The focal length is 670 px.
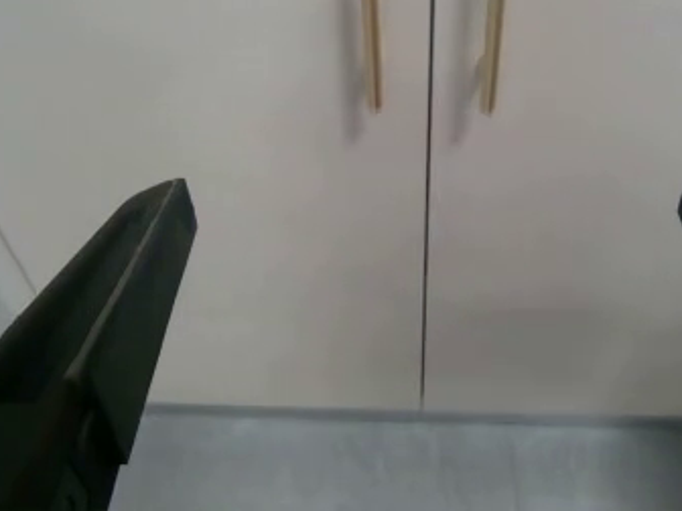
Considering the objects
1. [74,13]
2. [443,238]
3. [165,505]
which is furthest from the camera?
[165,505]

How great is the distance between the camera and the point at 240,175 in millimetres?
524

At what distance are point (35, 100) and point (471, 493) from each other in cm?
62.8

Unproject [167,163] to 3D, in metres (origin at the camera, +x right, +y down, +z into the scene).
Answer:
(-0.133, -0.072, 0.524)

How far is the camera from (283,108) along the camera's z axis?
475 mm

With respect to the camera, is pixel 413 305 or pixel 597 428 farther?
pixel 597 428

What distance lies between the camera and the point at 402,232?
0.552 m

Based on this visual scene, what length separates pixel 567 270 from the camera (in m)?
0.573

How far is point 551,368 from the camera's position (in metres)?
0.681

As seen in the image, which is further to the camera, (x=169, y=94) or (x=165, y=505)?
(x=165, y=505)

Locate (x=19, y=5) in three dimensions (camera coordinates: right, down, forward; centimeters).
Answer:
(-20.8, -16.3, 43.8)

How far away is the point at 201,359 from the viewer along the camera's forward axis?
27.99 inches

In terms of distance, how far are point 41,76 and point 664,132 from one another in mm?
446

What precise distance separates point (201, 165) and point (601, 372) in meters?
0.456

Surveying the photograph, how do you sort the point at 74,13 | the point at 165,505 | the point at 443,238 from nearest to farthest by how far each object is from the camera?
the point at 74,13 < the point at 443,238 < the point at 165,505

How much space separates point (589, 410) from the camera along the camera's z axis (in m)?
0.736

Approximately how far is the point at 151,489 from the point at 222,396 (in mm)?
177

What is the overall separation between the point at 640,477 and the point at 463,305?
0.384 meters

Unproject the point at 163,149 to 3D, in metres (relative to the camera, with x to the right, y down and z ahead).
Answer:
(-0.134, -0.082, 0.514)

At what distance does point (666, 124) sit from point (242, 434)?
63.6cm

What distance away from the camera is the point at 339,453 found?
0.846 meters

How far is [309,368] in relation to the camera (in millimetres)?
705
